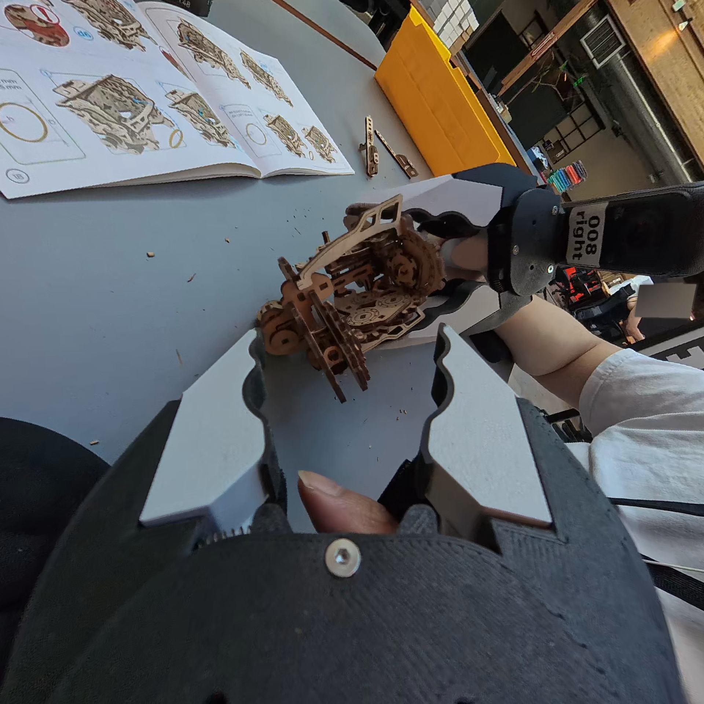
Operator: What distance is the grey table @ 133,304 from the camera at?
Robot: 13.5 centimetres
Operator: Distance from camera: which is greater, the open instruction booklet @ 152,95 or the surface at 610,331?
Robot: the surface at 610,331
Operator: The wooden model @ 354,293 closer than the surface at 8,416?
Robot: no
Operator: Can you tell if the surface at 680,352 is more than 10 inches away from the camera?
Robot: yes
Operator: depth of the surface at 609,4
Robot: 475.1 centimetres
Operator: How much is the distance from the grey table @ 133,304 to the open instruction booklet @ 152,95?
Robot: 13.5 centimetres
